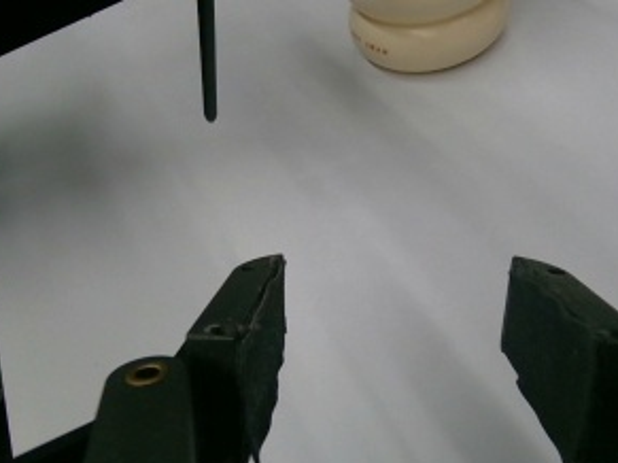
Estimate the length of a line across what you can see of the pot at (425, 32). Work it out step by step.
Actual size ≈ 8.9 cm
Edges: (353, 37), (498, 37)
Size in the image = 498 - 353 = 145 px
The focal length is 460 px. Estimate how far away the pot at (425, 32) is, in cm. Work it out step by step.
Depth = focal length × actual size / size in the image = 460 × 8.9 / 145 = 28.2 cm
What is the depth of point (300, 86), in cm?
31.2
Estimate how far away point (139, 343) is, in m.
0.225
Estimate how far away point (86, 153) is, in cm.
31.9
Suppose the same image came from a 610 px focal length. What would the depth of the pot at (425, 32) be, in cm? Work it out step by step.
Depth = focal length × actual size / size in the image = 610 × 8.9 / 145 = 37.4 cm
